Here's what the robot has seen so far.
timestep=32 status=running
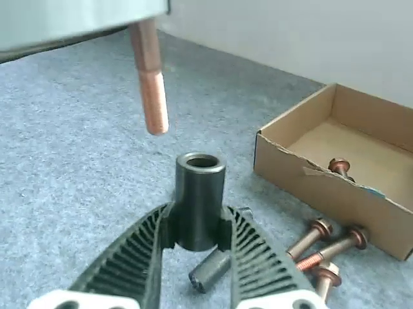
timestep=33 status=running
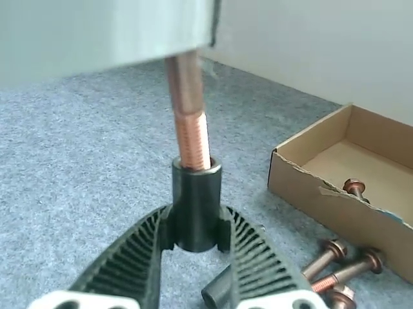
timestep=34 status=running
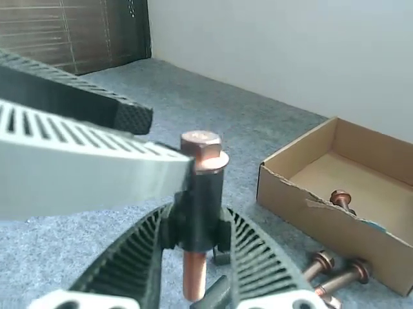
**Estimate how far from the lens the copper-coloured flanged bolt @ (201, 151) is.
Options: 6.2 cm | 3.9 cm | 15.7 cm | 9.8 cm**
9.8 cm

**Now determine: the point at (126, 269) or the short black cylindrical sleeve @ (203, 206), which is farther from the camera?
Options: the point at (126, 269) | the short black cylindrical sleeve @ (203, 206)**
the short black cylindrical sleeve @ (203, 206)

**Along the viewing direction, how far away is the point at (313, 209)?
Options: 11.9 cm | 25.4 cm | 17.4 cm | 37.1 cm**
25.4 cm

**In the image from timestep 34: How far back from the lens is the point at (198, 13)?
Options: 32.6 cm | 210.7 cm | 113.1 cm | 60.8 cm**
60.8 cm

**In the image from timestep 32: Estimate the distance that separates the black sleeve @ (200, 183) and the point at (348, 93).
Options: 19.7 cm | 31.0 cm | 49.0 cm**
31.0 cm

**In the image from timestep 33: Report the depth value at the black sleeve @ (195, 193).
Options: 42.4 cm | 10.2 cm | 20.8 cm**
10.2 cm

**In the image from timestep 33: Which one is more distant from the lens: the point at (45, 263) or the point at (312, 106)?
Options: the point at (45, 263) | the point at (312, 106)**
the point at (312, 106)

